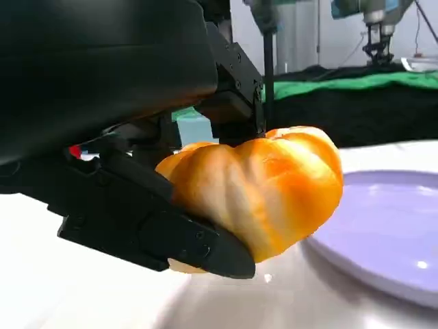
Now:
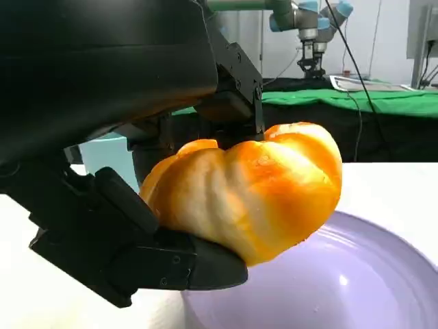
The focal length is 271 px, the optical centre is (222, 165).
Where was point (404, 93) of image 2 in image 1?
out of view
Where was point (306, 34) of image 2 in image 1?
[372, 17]
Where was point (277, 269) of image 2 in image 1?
[382, 228]
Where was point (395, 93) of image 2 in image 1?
out of view
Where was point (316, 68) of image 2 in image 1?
[383, 53]
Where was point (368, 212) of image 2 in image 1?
out of view
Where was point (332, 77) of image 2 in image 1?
[404, 59]
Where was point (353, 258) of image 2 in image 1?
out of view
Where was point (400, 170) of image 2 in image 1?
out of view
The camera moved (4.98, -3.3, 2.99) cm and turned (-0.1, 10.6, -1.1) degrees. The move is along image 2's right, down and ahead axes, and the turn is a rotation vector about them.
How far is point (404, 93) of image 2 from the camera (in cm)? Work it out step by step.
Match in image 1: out of view, so can't triangulate
Depth ≈ 76.7 cm
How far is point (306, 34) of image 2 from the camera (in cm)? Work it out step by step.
Match in image 1: (372, 17)
Lens distortion: small
Corrected for the turn = (372, 17) rotated by (0.1, -10.6, 1.1) degrees = (315, 30)
Disparity in x = 315 - 306 = 9 px, too small to triangulate
Depth ≈ 107.9 cm
